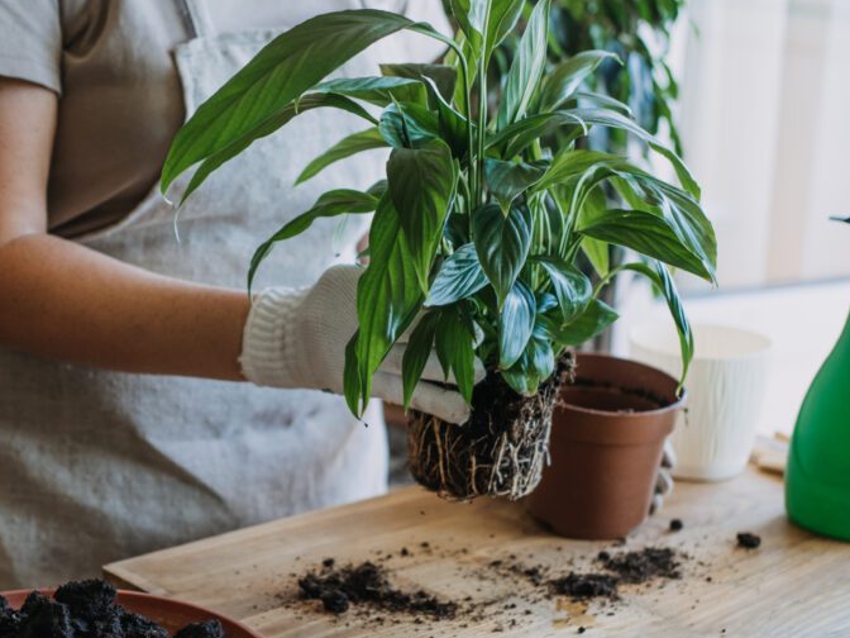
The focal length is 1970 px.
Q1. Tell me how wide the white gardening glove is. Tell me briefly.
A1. Edge to edge, the white gardening glove spans 9 cm.

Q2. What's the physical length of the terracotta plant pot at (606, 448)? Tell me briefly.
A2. The estimate for the length of the terracotta plant pot at (606, 448) is 14 cm.

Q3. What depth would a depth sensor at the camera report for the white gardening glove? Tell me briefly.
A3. The z-distance from the camera to the white gardening glove is 138 cm.

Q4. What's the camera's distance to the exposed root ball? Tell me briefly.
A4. The camera is separated from the exposed root ball by 133 cm.

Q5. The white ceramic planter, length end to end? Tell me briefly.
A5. Judging from the image, the white ceramic planter is about 13 cm long.

